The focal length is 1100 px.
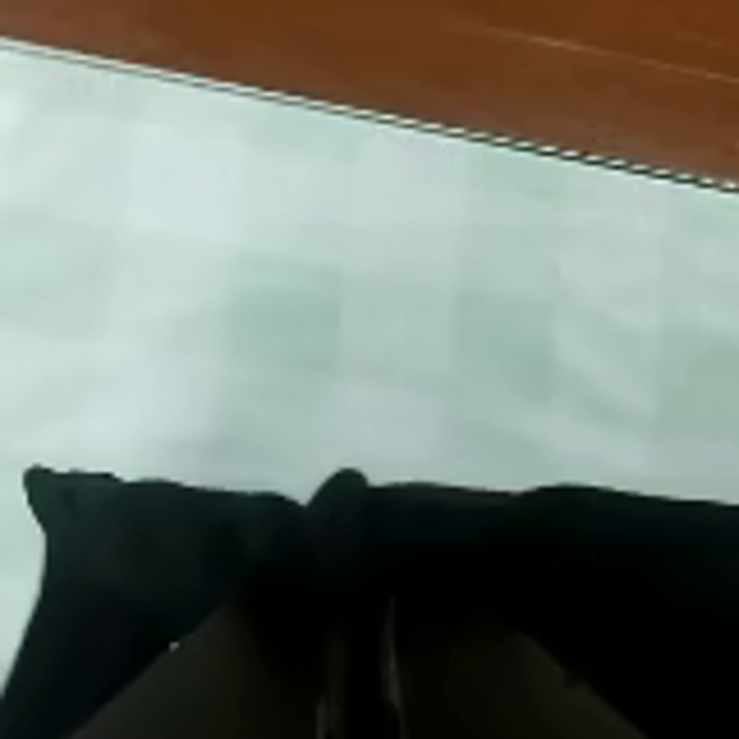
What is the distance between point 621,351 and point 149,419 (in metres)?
0.167

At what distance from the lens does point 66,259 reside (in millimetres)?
365

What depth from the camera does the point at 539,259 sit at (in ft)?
1.303

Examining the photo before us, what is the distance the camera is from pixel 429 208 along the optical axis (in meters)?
0.394

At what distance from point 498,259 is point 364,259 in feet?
0.159

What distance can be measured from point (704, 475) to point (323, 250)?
156 mm

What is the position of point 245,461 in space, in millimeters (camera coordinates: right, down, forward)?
(-40, 30, 360)

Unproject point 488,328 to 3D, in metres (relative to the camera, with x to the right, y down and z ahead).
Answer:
(0.042, -0.014, 0.387)

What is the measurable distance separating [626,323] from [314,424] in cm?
12.0

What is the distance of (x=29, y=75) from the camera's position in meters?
0.376

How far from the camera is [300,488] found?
362mm

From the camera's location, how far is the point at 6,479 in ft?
1.130

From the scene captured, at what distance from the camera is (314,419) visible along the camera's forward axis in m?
0.367

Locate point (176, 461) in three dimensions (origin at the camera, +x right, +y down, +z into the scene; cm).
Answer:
(-6.2, 3.0, 35.6)

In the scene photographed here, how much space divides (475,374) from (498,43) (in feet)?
0.404

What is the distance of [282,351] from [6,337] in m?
0.089

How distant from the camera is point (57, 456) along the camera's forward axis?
349mm

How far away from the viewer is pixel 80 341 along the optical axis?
359mm
